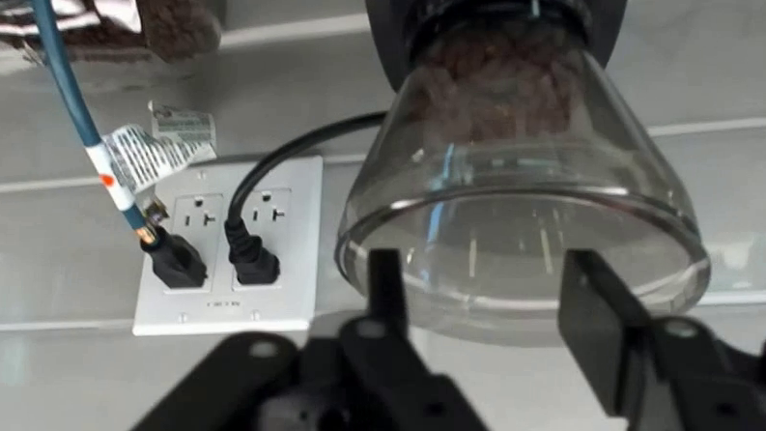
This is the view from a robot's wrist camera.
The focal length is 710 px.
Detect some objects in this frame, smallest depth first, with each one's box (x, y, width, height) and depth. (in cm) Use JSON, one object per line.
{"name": "glass coffee bean jar", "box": [335, 3, 375, 343], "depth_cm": 23.0}
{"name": "black power cord", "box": [224, 112, 163, 173], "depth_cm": 41.1}
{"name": "white electrical outlet", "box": [133, 157, 190, 178], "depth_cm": 45.0}

